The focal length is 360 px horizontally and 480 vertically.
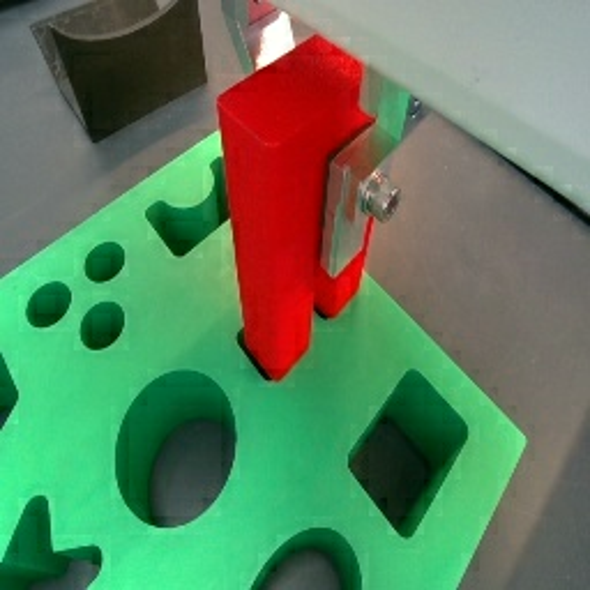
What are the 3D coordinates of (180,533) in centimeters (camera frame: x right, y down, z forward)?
(-4.3, 7.1, 14.3)

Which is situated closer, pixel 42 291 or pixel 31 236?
pixel 42 291

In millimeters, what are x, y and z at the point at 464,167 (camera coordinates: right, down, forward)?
(157, -87, 319)

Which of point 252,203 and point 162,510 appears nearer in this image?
point 252,203

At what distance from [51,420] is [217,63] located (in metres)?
0.32

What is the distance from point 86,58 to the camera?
0.913ft

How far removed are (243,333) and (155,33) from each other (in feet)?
0.77

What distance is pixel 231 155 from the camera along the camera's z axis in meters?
0.11

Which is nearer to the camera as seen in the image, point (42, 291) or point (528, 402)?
point (42, 291)

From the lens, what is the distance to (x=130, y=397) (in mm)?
166

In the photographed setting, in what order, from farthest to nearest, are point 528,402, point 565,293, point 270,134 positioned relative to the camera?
point 565,293
point 528,402
point 270,134

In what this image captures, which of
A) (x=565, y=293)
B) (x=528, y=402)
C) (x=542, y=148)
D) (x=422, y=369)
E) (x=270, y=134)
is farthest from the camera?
(x=565, y=293)

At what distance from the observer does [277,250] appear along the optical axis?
0.399 feet

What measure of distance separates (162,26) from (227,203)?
14.4 centimetres

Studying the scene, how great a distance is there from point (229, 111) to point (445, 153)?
28.1 cm

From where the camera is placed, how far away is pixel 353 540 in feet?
0.47

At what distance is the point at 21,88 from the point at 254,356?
0.34 m

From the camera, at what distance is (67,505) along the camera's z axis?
0.478 feet

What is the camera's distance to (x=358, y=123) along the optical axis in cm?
11.8

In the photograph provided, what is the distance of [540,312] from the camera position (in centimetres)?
25.5

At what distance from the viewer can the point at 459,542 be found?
14.6 centimetres

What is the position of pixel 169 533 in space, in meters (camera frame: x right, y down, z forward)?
(-0.047, 0.071, 0.143)

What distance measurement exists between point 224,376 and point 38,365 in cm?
9.0
